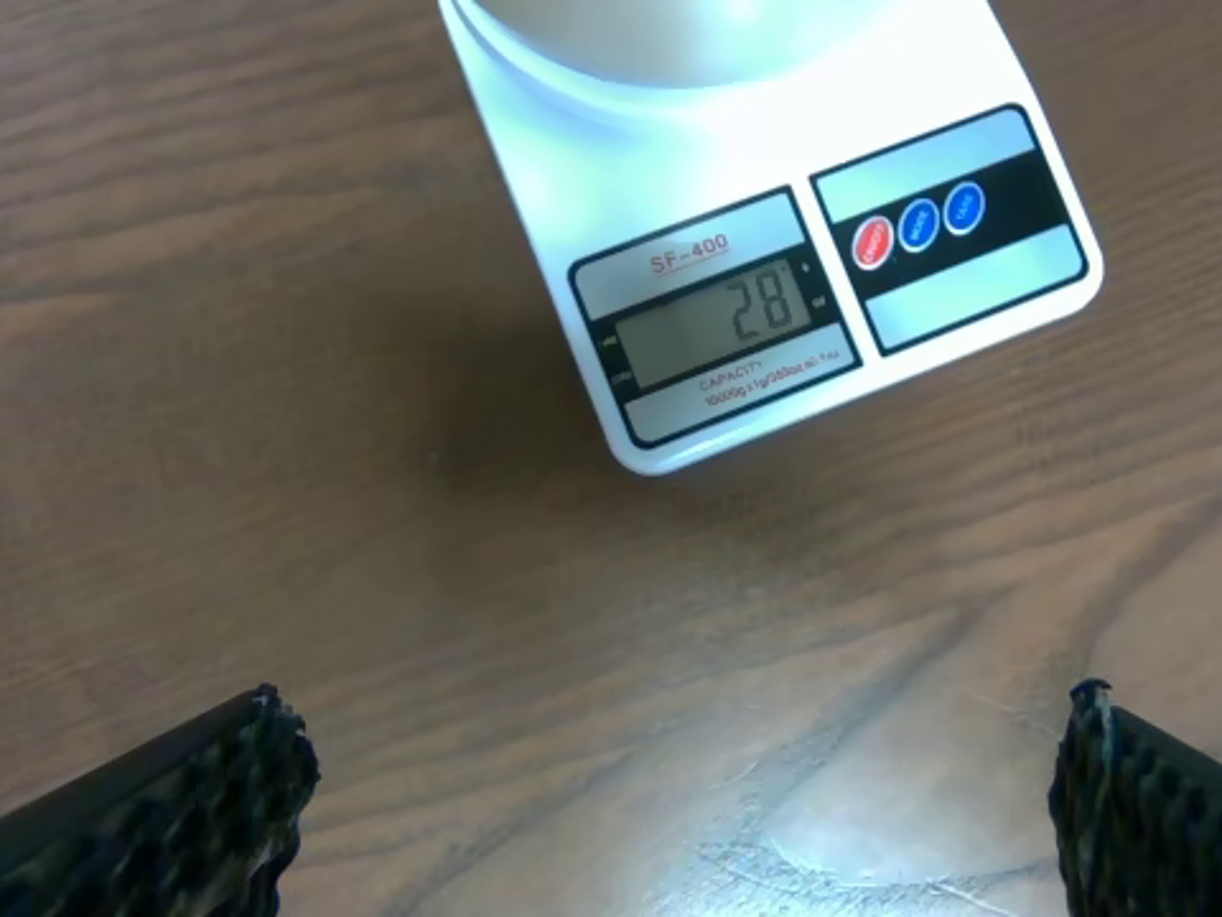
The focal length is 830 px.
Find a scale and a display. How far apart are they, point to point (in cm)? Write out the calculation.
Scale: at (810, 227), depth ≈ 23.2 cm
Display: at (742, 314), depth ≈ 22.8 cm
Difference in the image plane ≈ 3.2 cm
Depth difference = 23.2 − 22.8 = 0.4 cm
Total distance = √(difference in the image plane² + depth difference²) = √(3.2² + 0.4²) = 3.2 cm
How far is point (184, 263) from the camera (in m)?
0.24
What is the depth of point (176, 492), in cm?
22.7
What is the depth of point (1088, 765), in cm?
9.7
